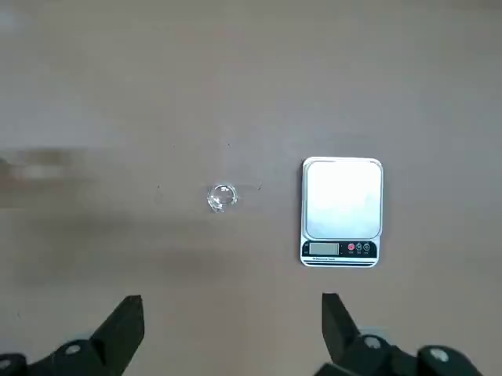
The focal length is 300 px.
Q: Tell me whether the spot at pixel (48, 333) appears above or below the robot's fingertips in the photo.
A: Below
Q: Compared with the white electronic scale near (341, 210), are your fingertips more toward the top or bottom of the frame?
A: Bottom
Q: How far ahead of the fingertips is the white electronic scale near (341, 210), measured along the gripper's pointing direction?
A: 390 millimeters
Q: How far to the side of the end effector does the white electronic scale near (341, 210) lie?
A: Right: 168 millimeters
